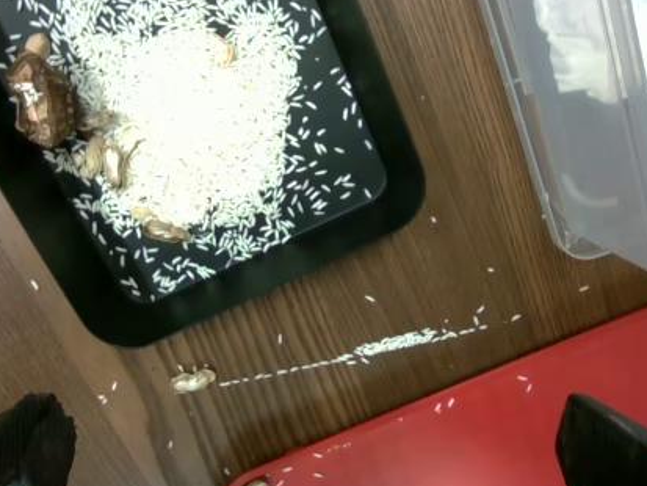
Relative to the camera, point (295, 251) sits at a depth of 29.2 centimetres.
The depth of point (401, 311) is 31.7 centimetres.
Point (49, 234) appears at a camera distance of 25.4 centimetres.
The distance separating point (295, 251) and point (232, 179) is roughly 5.4 centimetres.
